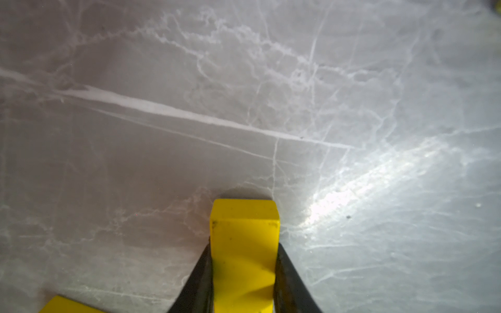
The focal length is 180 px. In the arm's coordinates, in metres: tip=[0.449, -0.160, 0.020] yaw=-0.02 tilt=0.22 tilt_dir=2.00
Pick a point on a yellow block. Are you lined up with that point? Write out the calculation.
Yellow block: at (243, 230)
Spot straight below the gripper: (245, 253)
Offset right in the image: about 0.001 m
Offset up in the image: about 0.022 m
Image right, in the arm's axes = (cos(yaw), sin(yaw)) = (cos(-0.02), sin(-0.02)) = (1.000, -0.020)
Image up, in the arm's axes = (-sin(yaw), cos(yaw)) = (0.020, 1.000)
Move = offset right * image right + offset up * image up = 0.001 * (1.000, -0.020) + 0.022 * (0.020, 1.000) = (0.001, 0.022) m
Target = tip + move = (0.449, -0.160) + (0.001, 0.022) = (0.450, -0.138) m
Distance to move = sqrt(0.001^2 + 0.022^2) = 0.022 m
Lined up (within 0.02 m)? 0.022 >= 0.02, so no
